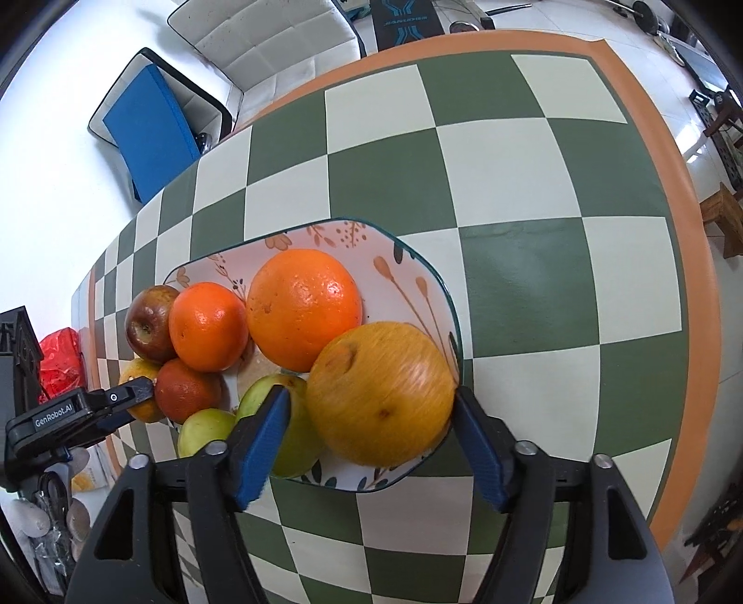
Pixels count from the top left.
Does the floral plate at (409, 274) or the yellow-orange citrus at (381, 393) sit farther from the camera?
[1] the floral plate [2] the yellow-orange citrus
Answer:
1
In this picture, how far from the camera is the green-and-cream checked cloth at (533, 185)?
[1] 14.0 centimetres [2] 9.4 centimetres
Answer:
1
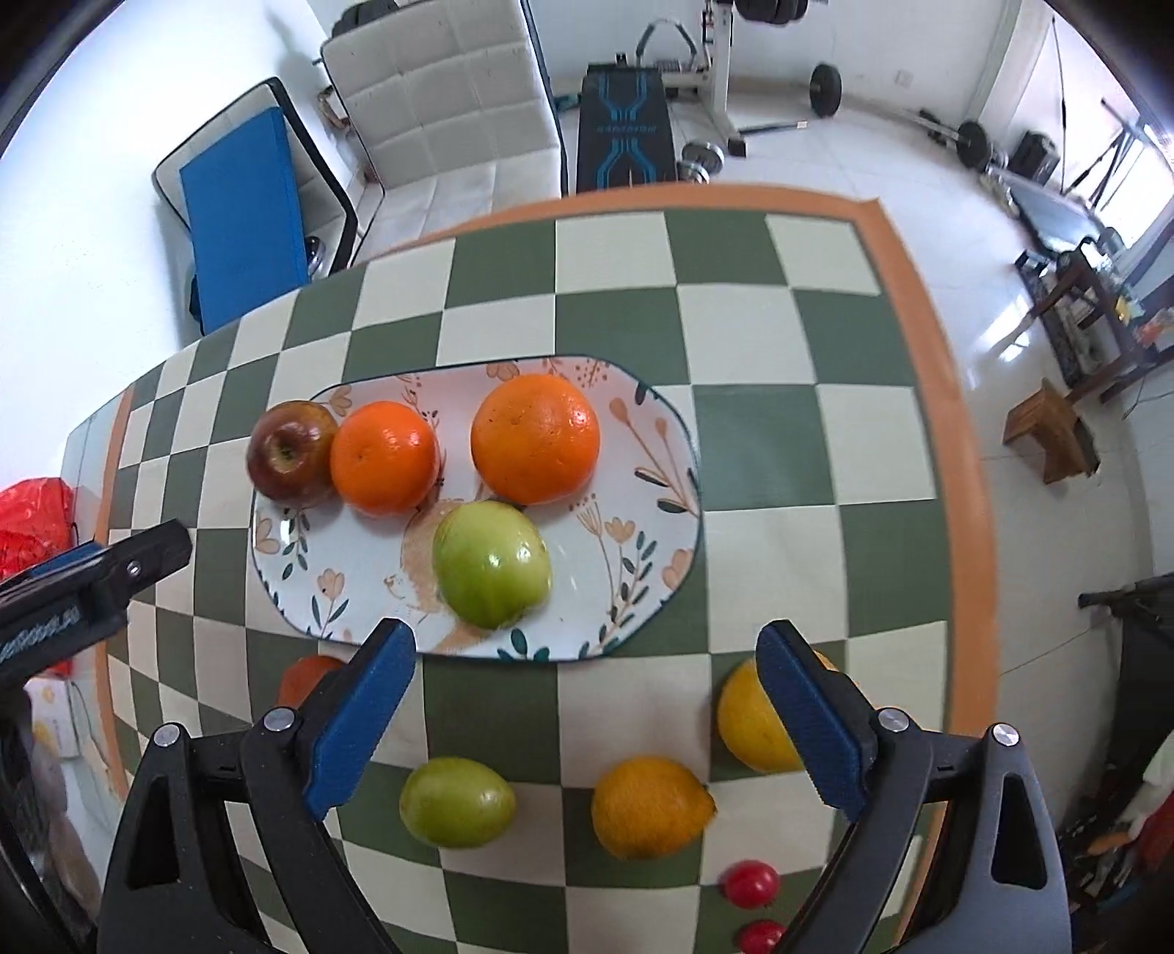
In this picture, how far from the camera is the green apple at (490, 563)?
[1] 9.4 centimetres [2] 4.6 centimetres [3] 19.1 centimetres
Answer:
3
